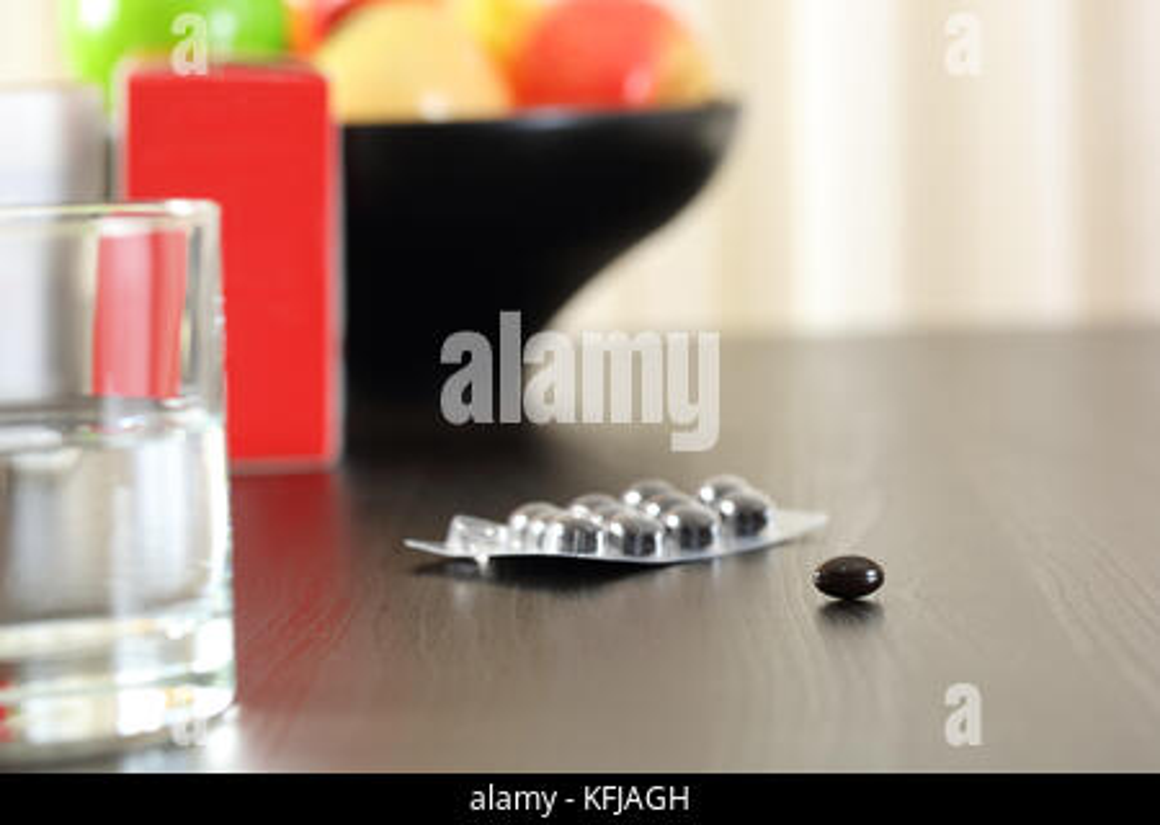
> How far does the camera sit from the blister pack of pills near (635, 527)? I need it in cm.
roughly 64.4 centimeters
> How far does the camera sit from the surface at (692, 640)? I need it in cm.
roughly 58.2 centimeters
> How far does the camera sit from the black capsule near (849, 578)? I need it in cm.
roughly 60.8 centimeters
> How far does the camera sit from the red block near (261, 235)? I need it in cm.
roughly 81.0 centimeters
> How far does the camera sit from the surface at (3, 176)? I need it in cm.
roughly 80.6 centimeters
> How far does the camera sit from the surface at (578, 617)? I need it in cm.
roughly 60.1 centimeters
